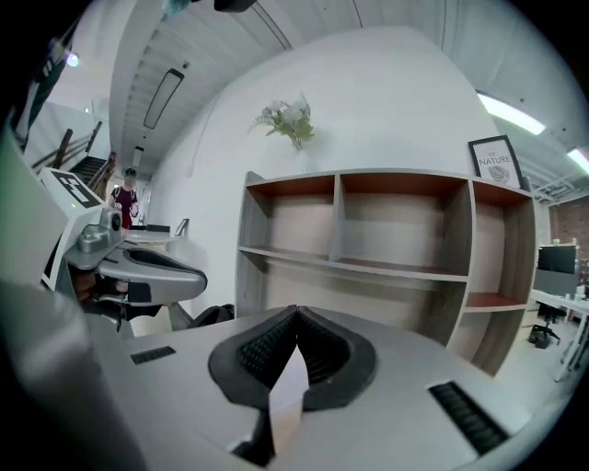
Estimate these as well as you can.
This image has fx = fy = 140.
Input: Need depth of the point at (386, 232) from the camera.
[a] 15.3 inches
[b] 26.9 inches
Output: a
Input: Need depth of the point at (340, 212) from the camera.
[a] 8.8 inches
[b] 5.6 inches
[c] 3.6 inches
[d] 13.8 inches
Output: d
Input: Need depth of the point at (282, 228) from the camera.
[a] 10.4 inches
[b] 22.3 inches
[c] 15.3 inches
Output: b
